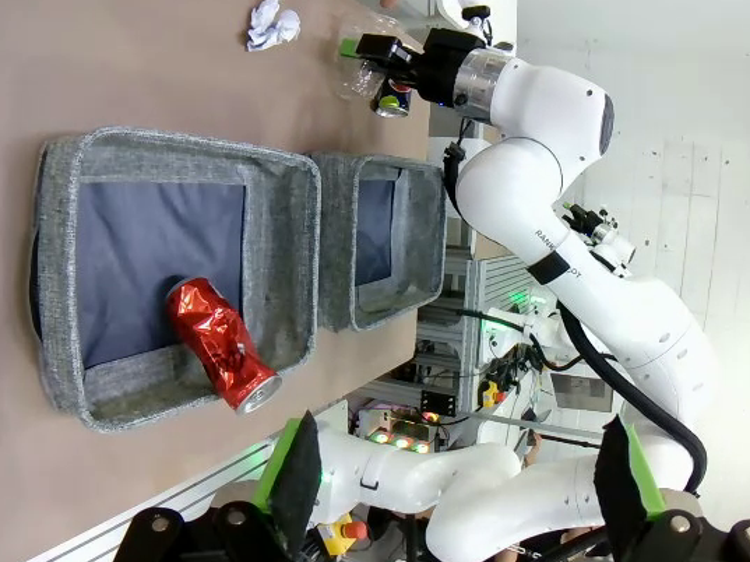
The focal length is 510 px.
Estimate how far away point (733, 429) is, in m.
3.285
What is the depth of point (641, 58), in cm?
319.5
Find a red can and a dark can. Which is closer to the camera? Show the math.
Red can: at (208, 325), depth ≈ 41.5 cm
Dark can: at (391, 102), depth ≈ 72.3 cm
Compare the depths: 41.5 < 72.3
Closer: red can
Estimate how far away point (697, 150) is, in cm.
315.9
